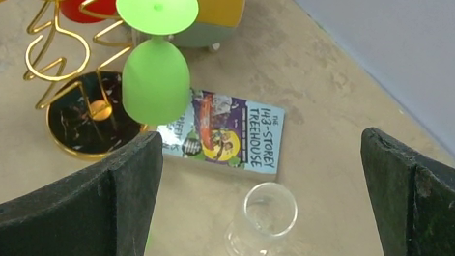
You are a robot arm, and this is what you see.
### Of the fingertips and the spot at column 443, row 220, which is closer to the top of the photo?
the fingertips

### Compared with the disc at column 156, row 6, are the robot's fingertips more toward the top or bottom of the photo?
bottom

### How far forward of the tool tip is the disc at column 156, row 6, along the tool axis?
21.0 cm

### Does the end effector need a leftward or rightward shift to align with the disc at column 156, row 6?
left

